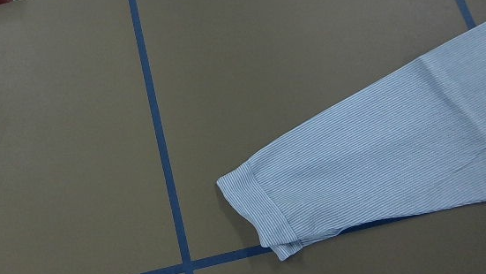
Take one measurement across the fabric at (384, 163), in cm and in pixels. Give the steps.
Real span ≈ 15.0 cm
Edges: (348, 98), (413, 215)
Span in pixels = √((413 - 348)² + (215 - 98)²) = 134 px
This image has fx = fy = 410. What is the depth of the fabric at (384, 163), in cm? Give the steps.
Distance from the camera = focal length · real span / span in pixels = 410 · 15.0 / 134 = 45.9 cm
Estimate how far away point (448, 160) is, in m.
0.464
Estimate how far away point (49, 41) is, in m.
0.554
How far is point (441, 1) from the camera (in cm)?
51.0
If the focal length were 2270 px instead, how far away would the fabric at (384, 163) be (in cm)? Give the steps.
Distance from the camera = focal length · real span / span in pixels = 2270 · 15.0 / 134 = 254.1 cm
